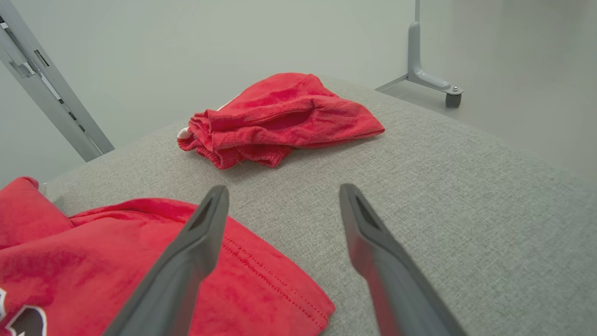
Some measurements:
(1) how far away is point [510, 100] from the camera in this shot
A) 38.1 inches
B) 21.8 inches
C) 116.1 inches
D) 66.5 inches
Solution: A
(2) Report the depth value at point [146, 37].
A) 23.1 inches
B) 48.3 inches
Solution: A
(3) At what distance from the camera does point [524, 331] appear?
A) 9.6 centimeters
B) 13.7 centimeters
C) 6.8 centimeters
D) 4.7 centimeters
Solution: B
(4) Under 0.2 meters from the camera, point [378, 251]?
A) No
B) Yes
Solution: B
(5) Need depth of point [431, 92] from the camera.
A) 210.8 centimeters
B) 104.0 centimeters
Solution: B
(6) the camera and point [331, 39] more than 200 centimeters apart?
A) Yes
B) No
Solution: B
